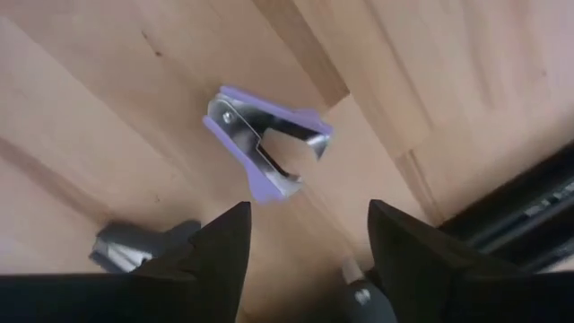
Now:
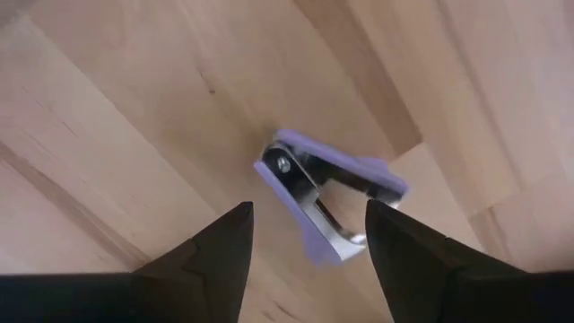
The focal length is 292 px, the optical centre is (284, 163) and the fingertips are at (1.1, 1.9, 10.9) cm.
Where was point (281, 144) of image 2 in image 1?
[223, 99]
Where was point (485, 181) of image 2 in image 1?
[405, 127]
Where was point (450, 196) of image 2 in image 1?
[376, 140]
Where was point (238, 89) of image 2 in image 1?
[183, 52]
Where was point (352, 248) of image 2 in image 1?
[293, 188]
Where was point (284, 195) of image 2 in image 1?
[230, 144]
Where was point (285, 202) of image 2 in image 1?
[231, 150]
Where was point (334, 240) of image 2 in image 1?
[277, 182]
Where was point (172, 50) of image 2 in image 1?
[117, 16]
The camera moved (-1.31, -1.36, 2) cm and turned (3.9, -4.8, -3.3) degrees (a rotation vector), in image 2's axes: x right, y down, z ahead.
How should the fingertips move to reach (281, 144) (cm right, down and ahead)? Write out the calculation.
Same point in image 1: (223, 99)
Lens distortion: small
Without the rotation = (223, 99) rotated by (-3.9, 4.8, 3.3) degrees = (252, 118)
Disparity in x = 252 - 281 = -29 px
Pixels from centre = 252 - 284 = -32 px
Depth = (focal length * move right - pixels from centre * move ahead) / disparity = (292 * (-1.31) - (-32) * 2) / (-29) = (-382.52 - (-64)) / (-29) = -318.52 / (-29) = 11.0 cm
Right of the camera = (x - centre x) * depth / focal length = (281 - 284) * 11.0 / 292 = -0.1 cm
Down from the camera = (y - centre y) * depth / focal length = (144 - 163) * 11.0 / 292 = -0.7 cm
From the fingertips = (right, down, depth) - fingertips = (-0.1, -0.7, 11.0) - (1.1, 1.9, 10.9) = (-1.2, -2.6, 0.1) cm
Between the fingers? no
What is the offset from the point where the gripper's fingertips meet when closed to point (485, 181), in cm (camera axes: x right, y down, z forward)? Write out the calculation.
Same point in image 1: (405, 127)
Lens distortion: small
Without the rotation = (405, 127) rotated by (-3.9, 4.8, 3.3) degrees = (435, 154)
Disparity in x = 435 - 485 = -50 px
Pixels from centre = 435 - 284 = 151 px
Depth = (focal length * move right - pixels from centre * move ahead) / disparity = (292 * (-1.31) - 151 * 2) / (-50) = (-382.52 - 302) / (-50) = -684.52 / (-50) = 13.7 cm
Right of the camera: about 9.6 cm
Down from the camera: about 0.9 cm
From the fingertips = (right, down, depth) - fingertips = (9.6, 0.9, 13.7) - (1.1, 1.9, 10.9) = (8.5, -1.0, 2.8) cm
Between the fingers? no
